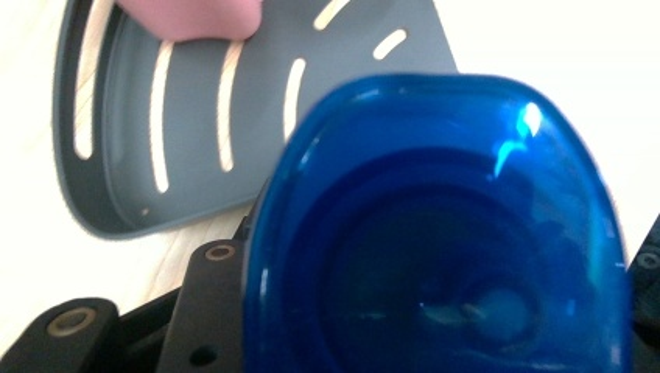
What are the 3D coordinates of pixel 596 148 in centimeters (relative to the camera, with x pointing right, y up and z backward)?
(16.8, 2.4, -21.1)

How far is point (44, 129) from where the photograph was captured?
20.1cm

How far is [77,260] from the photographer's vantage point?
0.652 ft

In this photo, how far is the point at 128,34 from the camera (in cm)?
20.2

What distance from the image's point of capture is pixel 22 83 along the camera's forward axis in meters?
0.202

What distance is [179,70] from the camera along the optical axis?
204mm

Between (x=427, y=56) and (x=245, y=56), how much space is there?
11.2 cm

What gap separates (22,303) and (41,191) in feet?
0.217

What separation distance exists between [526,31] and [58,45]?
0.264 m

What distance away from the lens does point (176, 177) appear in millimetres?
202

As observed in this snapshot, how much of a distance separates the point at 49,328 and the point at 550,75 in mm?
260

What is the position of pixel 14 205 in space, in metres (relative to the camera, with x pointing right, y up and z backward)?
(-0.187, -0.011, -0.199)

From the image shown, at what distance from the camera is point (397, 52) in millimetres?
208

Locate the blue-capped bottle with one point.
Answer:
(435,233)

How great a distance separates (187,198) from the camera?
0.660ft
